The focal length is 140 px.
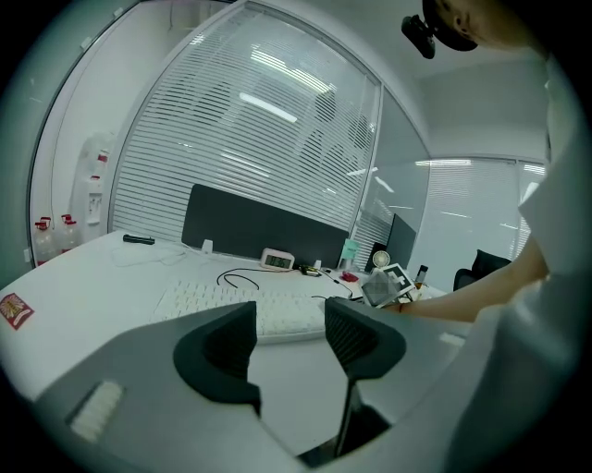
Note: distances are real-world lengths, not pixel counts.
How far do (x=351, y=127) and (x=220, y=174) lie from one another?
0.835 meters

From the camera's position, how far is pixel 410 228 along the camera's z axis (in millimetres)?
986

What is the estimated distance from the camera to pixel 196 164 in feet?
1.468

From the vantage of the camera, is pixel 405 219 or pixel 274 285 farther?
pixel 405 219

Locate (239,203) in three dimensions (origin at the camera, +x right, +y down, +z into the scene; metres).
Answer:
(-0.210, -0.119, 0.505)

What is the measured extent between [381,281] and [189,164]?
711 millimetres

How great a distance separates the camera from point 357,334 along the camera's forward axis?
0.061m

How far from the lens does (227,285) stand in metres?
0.356

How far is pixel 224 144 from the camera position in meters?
0.476

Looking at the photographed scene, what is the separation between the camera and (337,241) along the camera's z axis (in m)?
0.763

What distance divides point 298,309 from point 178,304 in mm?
256

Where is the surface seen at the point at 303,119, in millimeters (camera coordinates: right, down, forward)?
(49, -594, 597)

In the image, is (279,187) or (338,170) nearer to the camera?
(279,187)

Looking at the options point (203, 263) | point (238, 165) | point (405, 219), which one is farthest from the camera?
point (405, 219)

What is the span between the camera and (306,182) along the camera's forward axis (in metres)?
0.674

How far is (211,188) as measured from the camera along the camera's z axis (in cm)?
44.9

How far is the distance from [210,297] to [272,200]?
47.2 centimetres

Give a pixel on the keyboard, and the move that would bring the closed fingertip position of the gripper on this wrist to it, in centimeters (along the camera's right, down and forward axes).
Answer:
(283, 317), offset (-3.1, 12.4, 16.4)
